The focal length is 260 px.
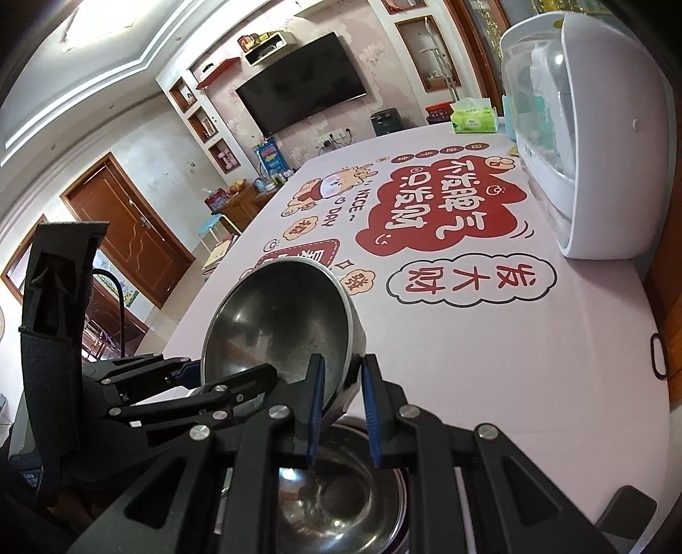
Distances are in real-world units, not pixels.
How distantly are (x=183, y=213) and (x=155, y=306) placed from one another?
1374mm

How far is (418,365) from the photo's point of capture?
0.827ft

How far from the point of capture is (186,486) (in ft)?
0.135

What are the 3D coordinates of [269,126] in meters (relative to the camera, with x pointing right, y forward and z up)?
(-0.692, 2.036, 1.586)

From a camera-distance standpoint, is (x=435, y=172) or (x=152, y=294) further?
(x=152, y=294)

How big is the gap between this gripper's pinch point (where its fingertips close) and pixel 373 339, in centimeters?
17.4

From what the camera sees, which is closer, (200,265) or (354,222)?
(354,222)

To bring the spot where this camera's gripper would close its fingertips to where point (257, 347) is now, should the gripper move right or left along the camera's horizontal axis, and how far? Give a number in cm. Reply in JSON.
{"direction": "left", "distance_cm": 5.9}

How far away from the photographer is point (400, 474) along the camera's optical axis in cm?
14.5

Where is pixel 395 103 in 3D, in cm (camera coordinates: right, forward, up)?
(42.1, 163.4, 150.7)

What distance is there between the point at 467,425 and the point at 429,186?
433 millimetres

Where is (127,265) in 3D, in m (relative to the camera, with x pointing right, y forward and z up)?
(-2.776, 2.509, 0.372)

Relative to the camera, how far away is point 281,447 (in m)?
0.064

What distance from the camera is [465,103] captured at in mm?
535

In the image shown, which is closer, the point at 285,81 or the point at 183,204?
the point at 285,81

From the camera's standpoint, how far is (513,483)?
0.045 m

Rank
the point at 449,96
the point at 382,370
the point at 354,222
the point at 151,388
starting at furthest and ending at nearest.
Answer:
the point at 449,96
the point at 354,222
the point at 382,370
the point at 151,388

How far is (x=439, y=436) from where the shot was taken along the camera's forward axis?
0.208 feet

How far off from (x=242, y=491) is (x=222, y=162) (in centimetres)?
313.8

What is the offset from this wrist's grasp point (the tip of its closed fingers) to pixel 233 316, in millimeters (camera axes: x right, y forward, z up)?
(-75, 37, 21)

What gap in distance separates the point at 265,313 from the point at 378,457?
0.125m

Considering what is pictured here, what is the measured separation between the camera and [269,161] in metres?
2.302

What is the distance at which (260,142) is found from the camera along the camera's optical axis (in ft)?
7.283

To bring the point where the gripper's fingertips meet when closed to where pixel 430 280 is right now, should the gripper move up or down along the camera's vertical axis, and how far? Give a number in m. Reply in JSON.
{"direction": "up", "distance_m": 0.054}

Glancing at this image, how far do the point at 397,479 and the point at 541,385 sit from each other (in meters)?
0.154

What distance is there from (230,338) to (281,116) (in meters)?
2.453

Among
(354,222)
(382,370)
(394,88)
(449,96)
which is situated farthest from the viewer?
(394,88)
